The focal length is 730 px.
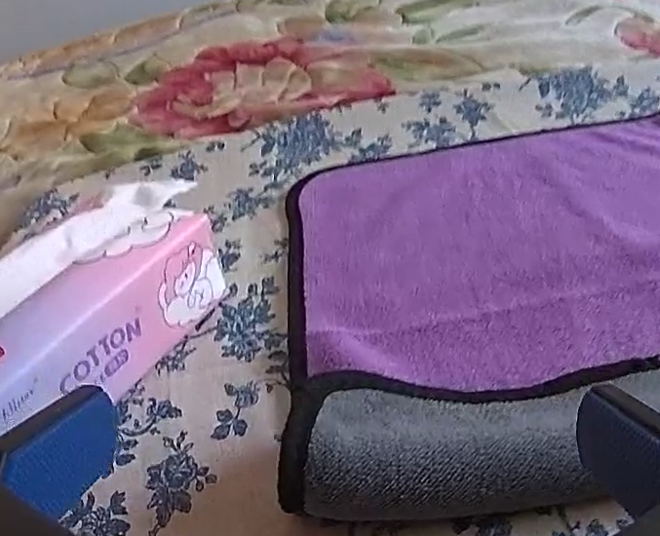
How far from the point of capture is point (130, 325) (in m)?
0.323

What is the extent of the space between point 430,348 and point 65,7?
61.18 inches

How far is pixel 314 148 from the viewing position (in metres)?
0.535

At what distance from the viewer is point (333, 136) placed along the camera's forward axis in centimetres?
54.5

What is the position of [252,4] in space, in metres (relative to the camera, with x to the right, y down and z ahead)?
(-0.102, -0.341, 0.899)

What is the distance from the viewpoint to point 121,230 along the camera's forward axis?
31.8 cm

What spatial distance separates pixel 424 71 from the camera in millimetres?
691

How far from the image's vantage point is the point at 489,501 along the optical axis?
233 millimetres

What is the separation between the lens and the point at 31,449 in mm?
109

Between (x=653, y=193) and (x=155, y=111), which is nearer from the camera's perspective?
(x=653, y=193)

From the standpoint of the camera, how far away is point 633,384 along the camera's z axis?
0.272 meters

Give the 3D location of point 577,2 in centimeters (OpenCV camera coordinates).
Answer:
(29.1, -30.9, 77.7)

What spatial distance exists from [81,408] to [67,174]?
0.504 metres

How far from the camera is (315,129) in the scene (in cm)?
55.7

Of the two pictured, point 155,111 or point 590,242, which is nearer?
point 590,242

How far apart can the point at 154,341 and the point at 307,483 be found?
134 mm

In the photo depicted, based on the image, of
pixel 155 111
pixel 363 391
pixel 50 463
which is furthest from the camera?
pixel 155 111

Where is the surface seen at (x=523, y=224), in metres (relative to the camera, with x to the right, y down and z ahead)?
(0.107, -0.023, 0.394)

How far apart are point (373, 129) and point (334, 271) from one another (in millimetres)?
191

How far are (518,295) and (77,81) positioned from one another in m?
0.656

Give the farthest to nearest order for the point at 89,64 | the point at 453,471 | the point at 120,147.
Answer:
the point at 89,64
the point at 120,147
the point at 453,471

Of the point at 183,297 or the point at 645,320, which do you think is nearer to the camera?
the point at 645,320

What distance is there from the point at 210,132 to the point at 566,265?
383mm
